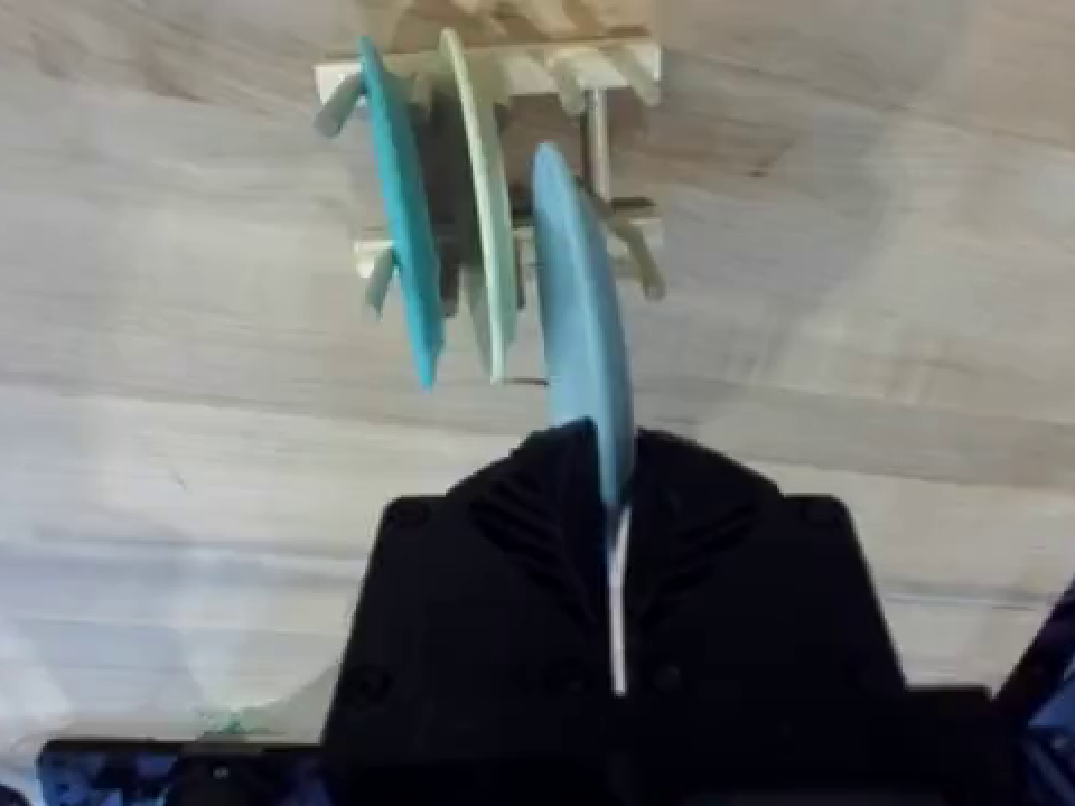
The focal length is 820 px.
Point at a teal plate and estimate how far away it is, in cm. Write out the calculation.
Position in the image: (390, 126)
Edges: (375, 47), (436, 362)
Size in the image = sqrt((436 - 375)^2 + (362 - 47)^2) = 321 px
Actual size: about 9.2 cm
Distance from the camera = focal length * actual size / size in the image = 820 * 9.2 / 321 = 23.5 cm
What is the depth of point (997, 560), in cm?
48.8
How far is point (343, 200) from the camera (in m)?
0.331
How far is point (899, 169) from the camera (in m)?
0.354
